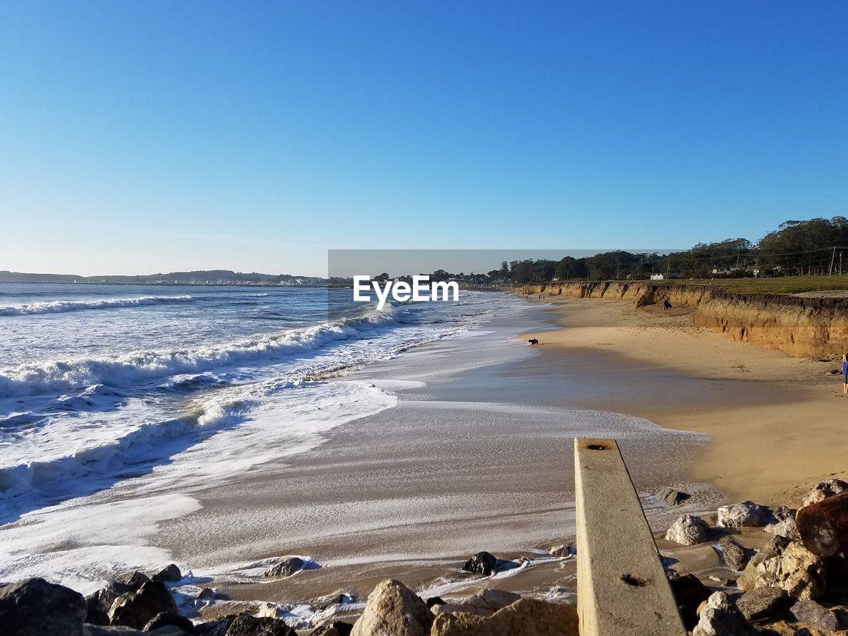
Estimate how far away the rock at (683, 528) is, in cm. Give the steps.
Endpoints: (666, 530), (708, 530)
Actual size: about 34.9 cm
Size in pixels = 708 - 666 = 42 px
Focal length: about 550 px
Distance from the camera = focal length * actual size / size in pixels = 550 * 34.9 / 42 = 457.0 cm
